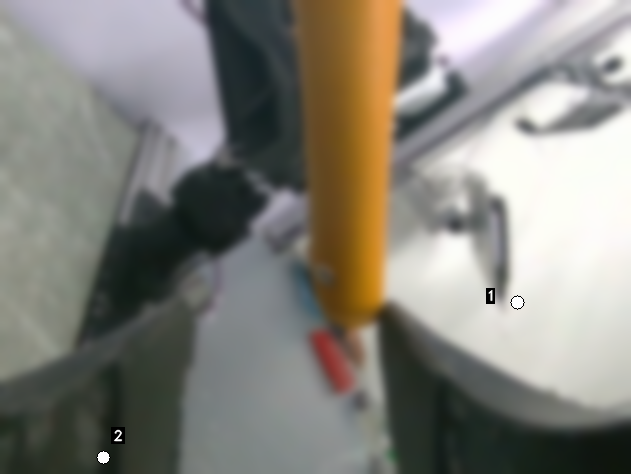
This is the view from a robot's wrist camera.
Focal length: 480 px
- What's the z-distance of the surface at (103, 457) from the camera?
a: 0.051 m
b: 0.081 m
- b
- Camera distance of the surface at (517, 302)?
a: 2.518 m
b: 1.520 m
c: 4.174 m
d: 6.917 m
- b
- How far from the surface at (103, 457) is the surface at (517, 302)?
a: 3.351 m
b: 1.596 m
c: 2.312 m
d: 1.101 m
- b
